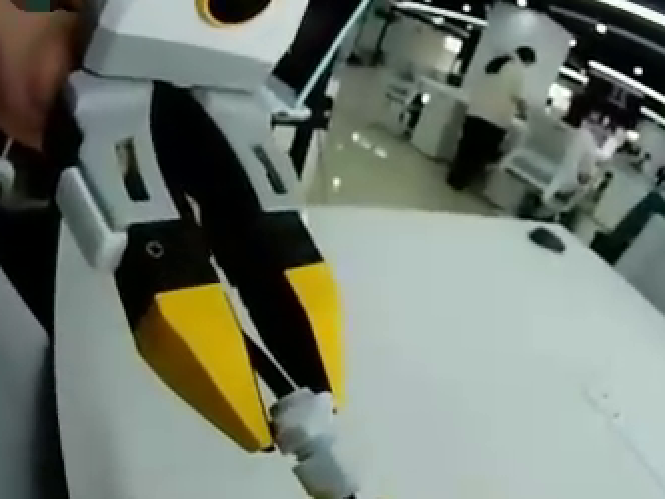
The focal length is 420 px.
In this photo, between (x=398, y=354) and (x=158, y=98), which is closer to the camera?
(x=158, y=98)

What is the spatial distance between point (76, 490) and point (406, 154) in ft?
13.620

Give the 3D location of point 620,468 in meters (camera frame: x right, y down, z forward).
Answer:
(0.341, 0.246, 0.362)

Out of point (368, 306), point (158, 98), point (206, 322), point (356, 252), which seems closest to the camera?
point (206, 322)

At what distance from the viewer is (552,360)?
0.512 meters

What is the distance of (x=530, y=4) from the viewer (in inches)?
174.90

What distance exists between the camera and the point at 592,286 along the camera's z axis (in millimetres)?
798

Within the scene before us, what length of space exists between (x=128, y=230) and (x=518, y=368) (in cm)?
48.9

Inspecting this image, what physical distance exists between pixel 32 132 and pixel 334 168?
10.123 ft

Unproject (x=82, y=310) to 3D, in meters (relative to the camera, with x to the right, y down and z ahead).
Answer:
(-0.240, 0.052, 0.352)

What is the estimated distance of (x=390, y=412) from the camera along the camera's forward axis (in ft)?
1.183

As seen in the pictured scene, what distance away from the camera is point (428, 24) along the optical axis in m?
5.094

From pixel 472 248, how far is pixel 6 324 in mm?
698

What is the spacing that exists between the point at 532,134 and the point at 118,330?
10.032 feet

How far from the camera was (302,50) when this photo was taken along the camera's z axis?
0.591 m

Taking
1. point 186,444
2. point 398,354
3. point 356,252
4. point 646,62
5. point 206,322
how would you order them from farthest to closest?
point 646,62 > point 356,252 > point 398,354 > point 186,444 > point 206,322

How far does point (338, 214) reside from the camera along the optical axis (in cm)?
67.9

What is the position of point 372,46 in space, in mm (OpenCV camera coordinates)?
(531, -2819, 5355)

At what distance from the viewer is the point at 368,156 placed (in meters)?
3.666

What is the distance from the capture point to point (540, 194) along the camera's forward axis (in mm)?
2674

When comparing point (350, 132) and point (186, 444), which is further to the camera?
point (350, 132)

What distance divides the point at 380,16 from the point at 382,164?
3.021 metres

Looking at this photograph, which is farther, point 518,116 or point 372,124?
point 372,124
